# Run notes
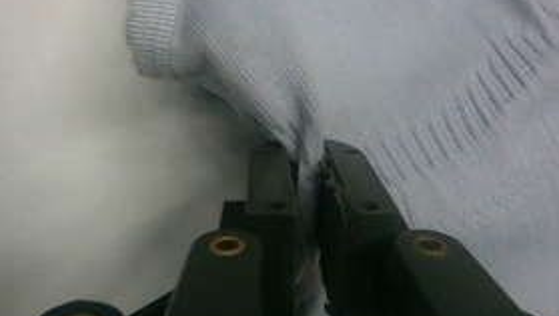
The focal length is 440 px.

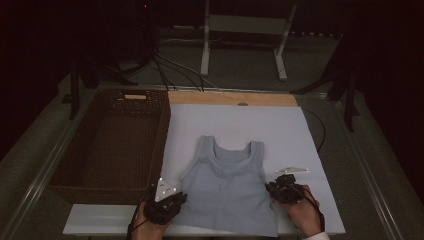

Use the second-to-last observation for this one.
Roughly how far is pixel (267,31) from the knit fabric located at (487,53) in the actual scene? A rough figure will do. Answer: 118mm
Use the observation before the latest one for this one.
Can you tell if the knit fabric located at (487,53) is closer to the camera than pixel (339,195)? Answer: nope
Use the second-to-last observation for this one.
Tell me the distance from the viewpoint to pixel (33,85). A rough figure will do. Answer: 149mm
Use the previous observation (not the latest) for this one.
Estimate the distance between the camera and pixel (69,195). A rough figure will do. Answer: 132mm
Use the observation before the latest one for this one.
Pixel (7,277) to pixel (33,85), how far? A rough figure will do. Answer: 68mm
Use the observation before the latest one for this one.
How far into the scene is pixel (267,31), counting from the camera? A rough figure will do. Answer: 122mm
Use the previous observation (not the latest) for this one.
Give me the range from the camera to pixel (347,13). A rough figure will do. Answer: 181mm
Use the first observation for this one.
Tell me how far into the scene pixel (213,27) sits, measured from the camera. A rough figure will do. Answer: 112mm
